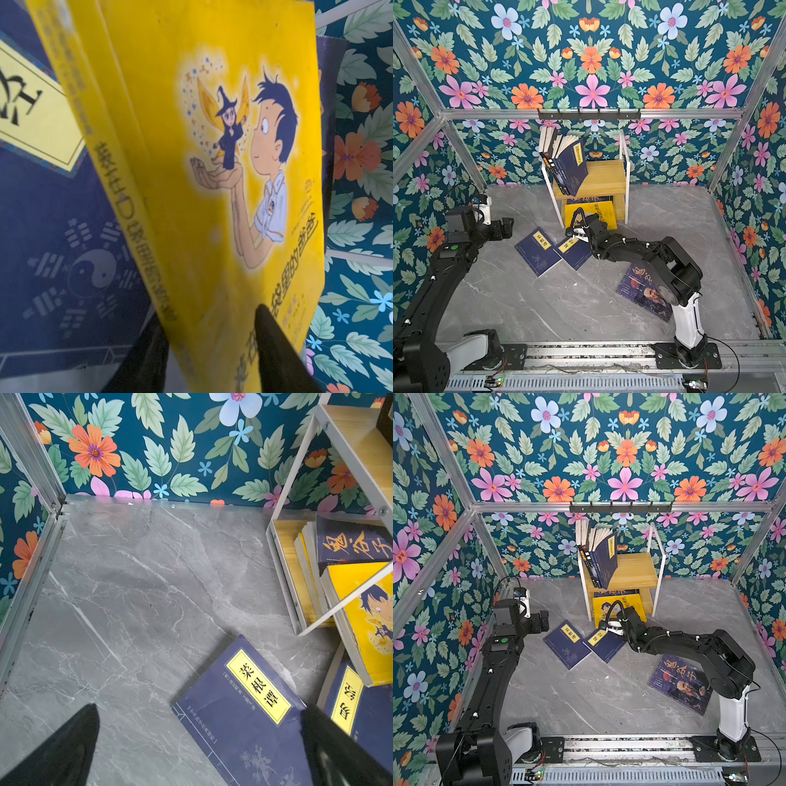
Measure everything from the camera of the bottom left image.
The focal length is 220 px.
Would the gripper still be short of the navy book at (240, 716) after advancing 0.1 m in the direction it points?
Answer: Yes.
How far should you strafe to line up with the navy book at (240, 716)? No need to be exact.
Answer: 5 cm right.
